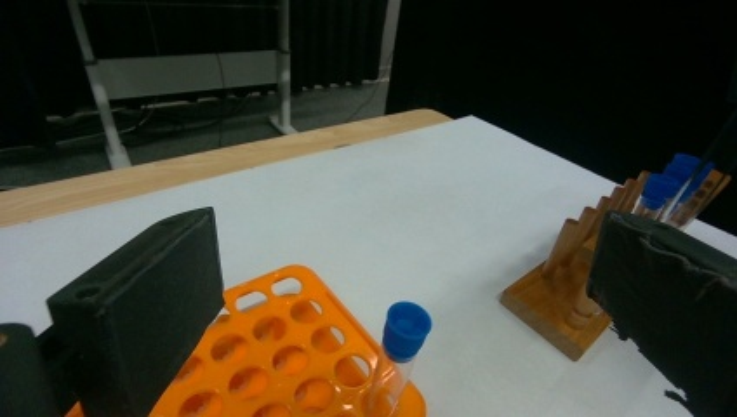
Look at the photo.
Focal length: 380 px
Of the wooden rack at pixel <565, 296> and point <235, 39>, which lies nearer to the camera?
wooden rack at pixel <565, 296>
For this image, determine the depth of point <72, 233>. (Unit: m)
0.309
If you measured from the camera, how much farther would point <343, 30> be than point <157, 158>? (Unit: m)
0.756
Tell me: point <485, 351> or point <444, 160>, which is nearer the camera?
point <485, 351>
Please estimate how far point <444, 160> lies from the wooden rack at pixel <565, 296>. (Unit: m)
0.248
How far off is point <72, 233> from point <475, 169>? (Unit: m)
0.432
